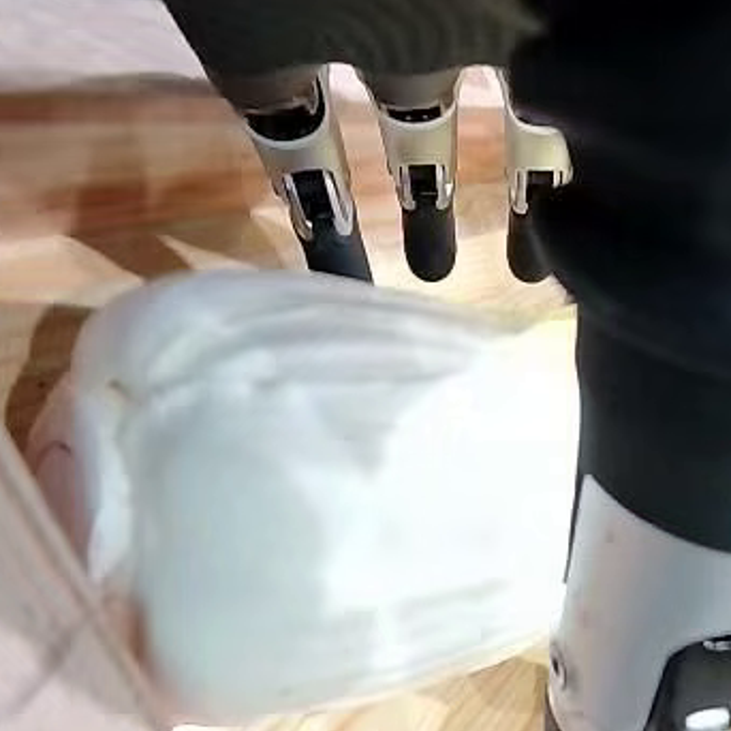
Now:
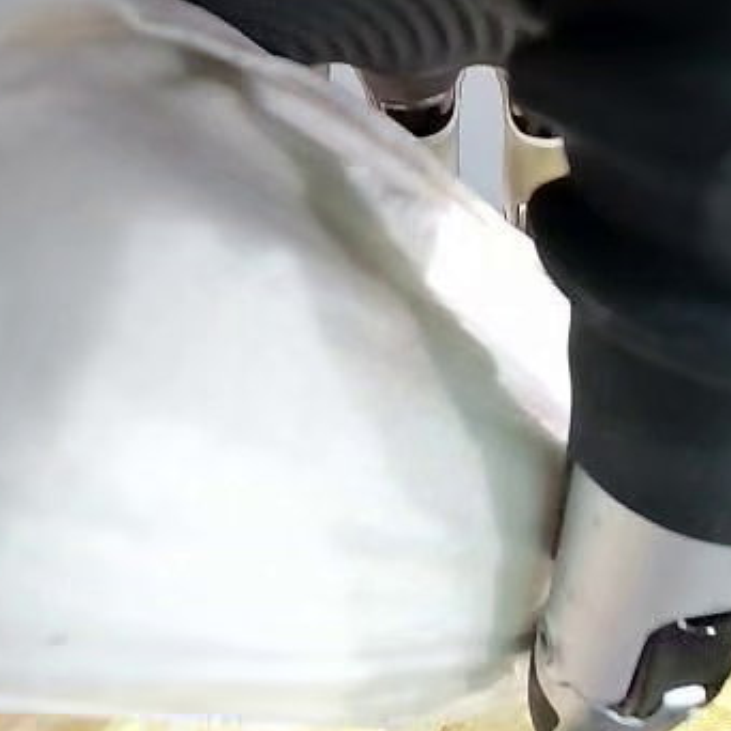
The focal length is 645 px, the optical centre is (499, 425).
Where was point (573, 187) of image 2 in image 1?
on the gripper
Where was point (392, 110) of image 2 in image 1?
on the gripper
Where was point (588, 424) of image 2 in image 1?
on the gripper
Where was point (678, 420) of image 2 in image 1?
on the gripper
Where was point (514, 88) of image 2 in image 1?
on the gripper
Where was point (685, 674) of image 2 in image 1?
on the gripper
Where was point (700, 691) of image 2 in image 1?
on the gripper
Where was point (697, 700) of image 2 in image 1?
on the gripper
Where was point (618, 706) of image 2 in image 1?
on the gripper
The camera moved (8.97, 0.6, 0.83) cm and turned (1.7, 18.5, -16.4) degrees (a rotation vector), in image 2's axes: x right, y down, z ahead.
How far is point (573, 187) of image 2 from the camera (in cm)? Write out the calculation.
Same point in image 1: it moves with the camera, so can't triangulate
Depth ≈ 6.5 cm
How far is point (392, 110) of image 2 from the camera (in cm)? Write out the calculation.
Same point in image 1: it moves with the camera, so can't triangulate
Depth ≈ 13.0 cm
